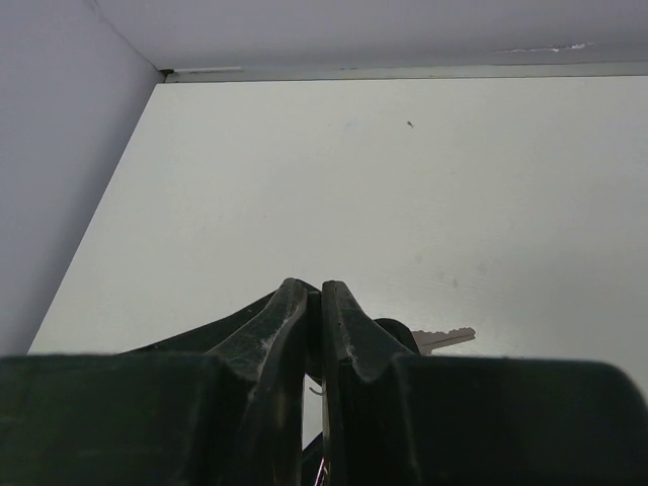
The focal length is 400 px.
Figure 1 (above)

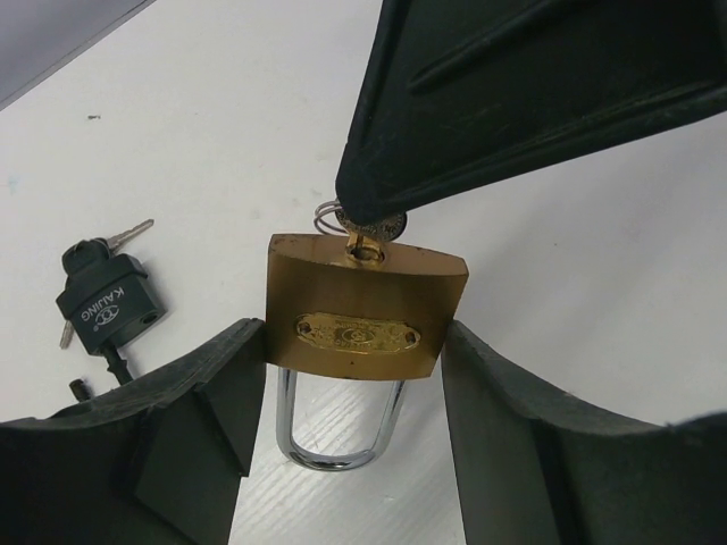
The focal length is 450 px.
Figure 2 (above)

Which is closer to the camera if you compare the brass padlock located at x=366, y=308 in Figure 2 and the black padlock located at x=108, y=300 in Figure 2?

brass padlock

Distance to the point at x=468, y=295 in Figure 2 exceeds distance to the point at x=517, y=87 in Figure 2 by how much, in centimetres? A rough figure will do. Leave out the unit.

21

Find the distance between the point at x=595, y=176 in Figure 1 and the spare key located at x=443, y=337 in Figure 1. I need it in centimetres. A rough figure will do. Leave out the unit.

22

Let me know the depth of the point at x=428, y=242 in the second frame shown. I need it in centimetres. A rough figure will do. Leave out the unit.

30

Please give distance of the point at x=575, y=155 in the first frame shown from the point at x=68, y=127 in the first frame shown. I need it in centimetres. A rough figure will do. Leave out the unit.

74

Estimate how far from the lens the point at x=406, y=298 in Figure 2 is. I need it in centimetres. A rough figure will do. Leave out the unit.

12

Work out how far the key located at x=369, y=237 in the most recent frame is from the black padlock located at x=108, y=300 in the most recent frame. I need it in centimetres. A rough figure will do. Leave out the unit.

24

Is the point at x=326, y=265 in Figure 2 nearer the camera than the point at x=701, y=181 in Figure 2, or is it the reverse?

point at x=326, y=265 in Figure 2

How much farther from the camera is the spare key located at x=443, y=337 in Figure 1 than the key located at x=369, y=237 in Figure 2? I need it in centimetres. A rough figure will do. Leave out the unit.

28

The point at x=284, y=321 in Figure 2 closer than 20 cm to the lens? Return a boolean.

True

